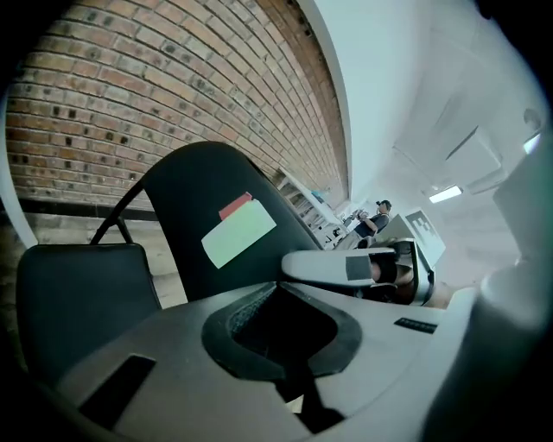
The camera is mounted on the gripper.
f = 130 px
Query: What is the distance between the camera and the spot at <318, 142>? No need to be exact.
Result: ~1.06m
Query: What is the distance between the camera and the spot at <265, 129>? No need to be exact.
Result: ~0.71m
Query: What is the distance between the camera and the spot at <242, 116>? No need to be exact.
Result: ~0.57m
Query: What is the distance between the camera and the spot at <334, 184>? No need to be exact.
Result: ~2.14m
Query: What is the distance between the camera and the spot at <306, 168>? No need to be exact.
Result: ~1.30m
Query: What is the distance between the camera and the spot at <250, 128>? No need to be exact.
Result: ~0.65m
Query: What's the spatial distance between the spot at <250, 128> and the spot at <265, 129>? No need to be exact.
Result: ~0.11m
